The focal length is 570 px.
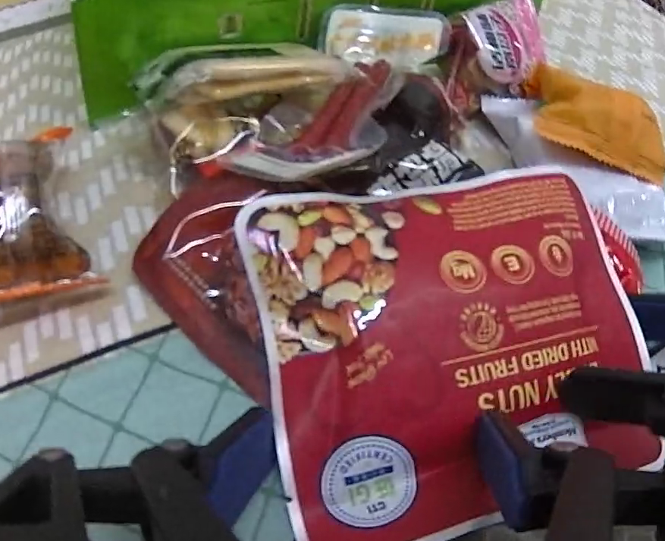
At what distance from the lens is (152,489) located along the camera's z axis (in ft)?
0.273

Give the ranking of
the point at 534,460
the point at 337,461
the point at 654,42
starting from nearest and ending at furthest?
the point at 534,460, the point at 337,461, the point at 654,42

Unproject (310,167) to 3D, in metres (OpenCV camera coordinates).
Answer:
(-0.008, -0.035, 0.190)

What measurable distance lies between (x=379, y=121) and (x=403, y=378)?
11.1 cm

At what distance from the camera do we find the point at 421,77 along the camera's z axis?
24.4 centimetres

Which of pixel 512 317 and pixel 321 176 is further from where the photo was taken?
pixel 321 176

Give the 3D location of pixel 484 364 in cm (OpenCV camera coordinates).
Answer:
(4.5, 2.8, 16.1)

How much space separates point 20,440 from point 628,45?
48.6cm

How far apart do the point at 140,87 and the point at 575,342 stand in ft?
0.637

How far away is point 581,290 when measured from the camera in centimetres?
17.7

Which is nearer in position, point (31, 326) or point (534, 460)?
point (534, 460)

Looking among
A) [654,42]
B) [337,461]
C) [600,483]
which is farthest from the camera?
[654,42]

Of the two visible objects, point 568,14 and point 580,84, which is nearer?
point 580,84

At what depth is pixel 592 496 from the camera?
7.6 cm

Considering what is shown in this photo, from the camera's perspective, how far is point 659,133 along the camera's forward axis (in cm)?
22.1

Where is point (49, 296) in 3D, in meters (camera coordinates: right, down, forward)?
(-0.105, 0.009, 0.190)

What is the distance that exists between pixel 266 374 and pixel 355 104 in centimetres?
11.3

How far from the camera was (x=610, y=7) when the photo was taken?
0.456m

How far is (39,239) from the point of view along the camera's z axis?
17.4cm

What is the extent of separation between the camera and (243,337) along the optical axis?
176 mm

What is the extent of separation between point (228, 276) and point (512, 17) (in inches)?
8.27

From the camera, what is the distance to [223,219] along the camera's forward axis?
0.625 feet

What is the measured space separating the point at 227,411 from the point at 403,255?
7.3 centimetres
